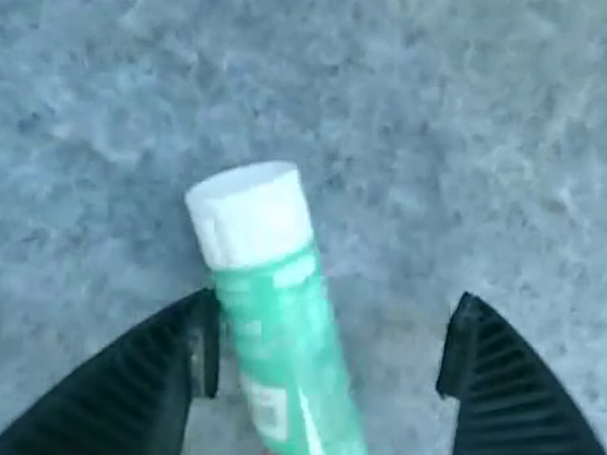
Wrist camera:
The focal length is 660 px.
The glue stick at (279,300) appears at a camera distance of 11.4 cm.
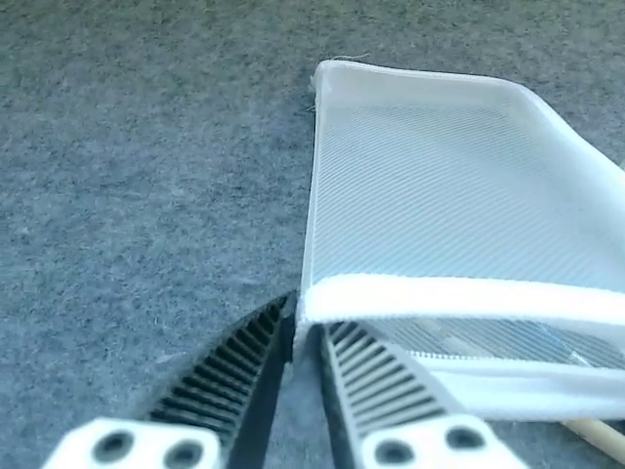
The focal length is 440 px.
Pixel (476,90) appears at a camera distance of 28.1 cm.
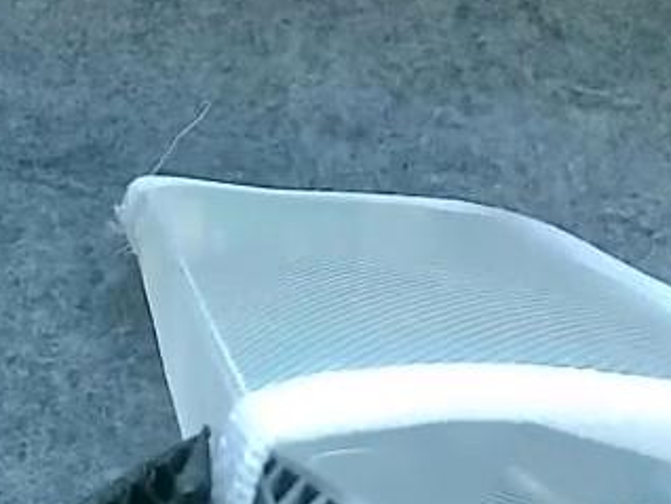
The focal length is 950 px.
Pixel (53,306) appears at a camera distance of 31.8 cm.
